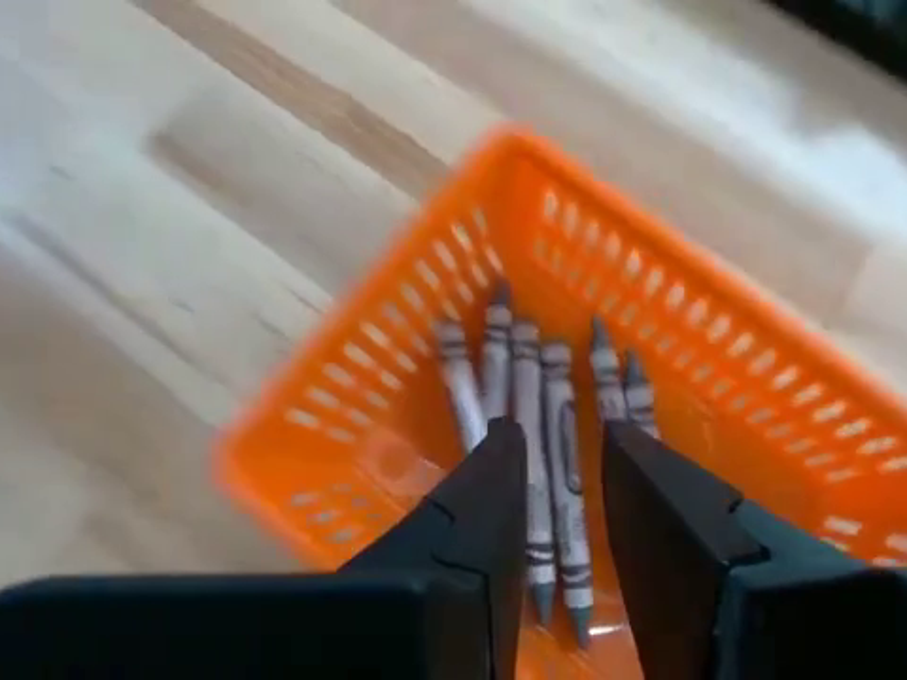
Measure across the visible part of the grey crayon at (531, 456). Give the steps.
Actual size ~ 9.1 cm
Endpoints: (521, 319), (545, 624)
Size in the image = sqrt((545 - 521)**2 + (624 - 319)**2) = 306 px
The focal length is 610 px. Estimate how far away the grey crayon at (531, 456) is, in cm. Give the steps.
Depth = focal length * actual size / size in the image = 610 * 9.1 / 306 = 18.1 cm
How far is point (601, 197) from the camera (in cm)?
15.2
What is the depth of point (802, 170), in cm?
21.6
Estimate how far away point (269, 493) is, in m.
0.140
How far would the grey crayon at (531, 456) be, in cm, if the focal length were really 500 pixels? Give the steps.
Depth = focal length * actual size / size in the image = 500 * 9.1 / 306 = 14.9 cm
